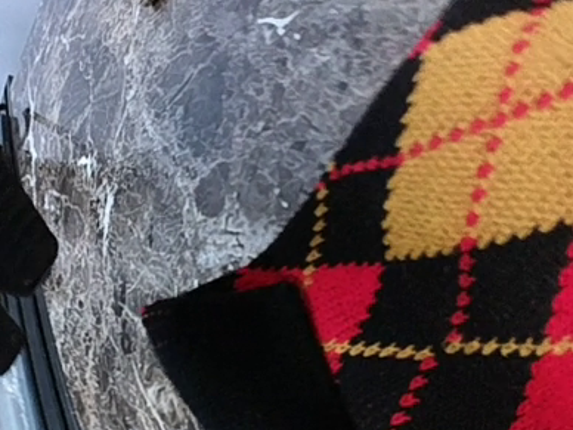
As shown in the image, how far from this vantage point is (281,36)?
13.2 cm

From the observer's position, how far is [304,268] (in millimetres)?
99

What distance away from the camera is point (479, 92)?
0.227 feet

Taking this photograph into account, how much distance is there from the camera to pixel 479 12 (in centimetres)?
7.0

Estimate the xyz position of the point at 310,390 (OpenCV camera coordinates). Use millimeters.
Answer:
(5, 32, 89)

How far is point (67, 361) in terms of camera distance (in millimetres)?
214

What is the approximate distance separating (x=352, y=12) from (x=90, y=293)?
0.509ft

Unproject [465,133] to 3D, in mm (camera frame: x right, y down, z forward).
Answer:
(26, -12, 71)

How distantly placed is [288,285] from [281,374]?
1.8 cm

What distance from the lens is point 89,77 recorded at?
0.263 m

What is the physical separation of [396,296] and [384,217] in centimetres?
1.3

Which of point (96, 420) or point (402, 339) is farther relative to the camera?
point (96, 420)

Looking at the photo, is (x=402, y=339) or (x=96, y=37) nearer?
(x=402, y=339)

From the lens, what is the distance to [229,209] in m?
0.135

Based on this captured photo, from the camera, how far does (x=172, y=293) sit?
0.149 metres

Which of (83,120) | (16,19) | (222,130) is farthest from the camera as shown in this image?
(16,19)

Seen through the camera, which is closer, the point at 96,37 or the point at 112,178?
the point at 112,178

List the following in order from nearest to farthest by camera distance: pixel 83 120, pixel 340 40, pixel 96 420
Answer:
1. pixel 340 40
2. pixel 96 420
3. pixel 83 120

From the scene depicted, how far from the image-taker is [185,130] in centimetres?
16.2

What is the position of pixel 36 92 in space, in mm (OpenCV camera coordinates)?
(-207, -105, 379)

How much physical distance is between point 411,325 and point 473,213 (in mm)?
21
